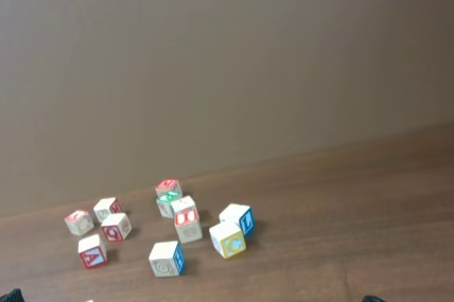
[request] If a marble started at the red-lettered cube at pixel <91, 245> and rolled straight toward the right edge of the photo, would it cross the photo's centre line?
[reply] yes
[request] To centre the pale red-edged cube at pixel <117, 227> in the photo, should the pale red-edged cube at pixel <117, 227> be slid right or left, as seen from the camera?
[reply] right
[request] Would pulling the pale red-edged cube at pixel <117, 227> to the left bring it closer to the centre of the photo?
[reply] no
